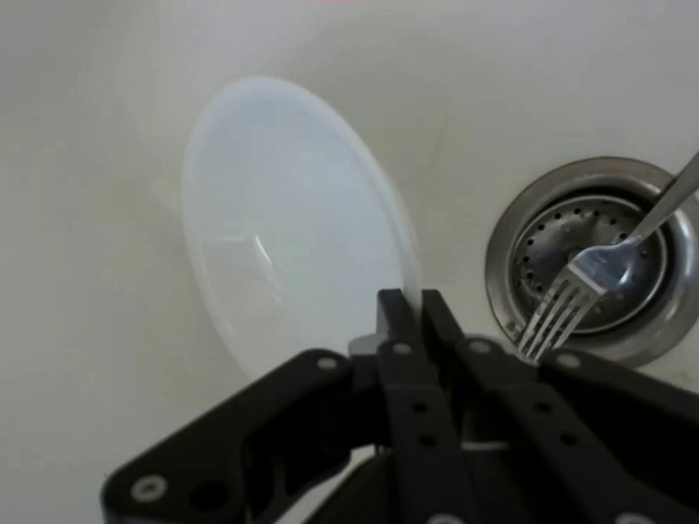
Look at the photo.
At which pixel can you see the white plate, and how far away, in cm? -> (297, 226), 19.8 centimeters
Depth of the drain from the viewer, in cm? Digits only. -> 27.9
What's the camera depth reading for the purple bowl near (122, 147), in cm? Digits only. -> not in frame
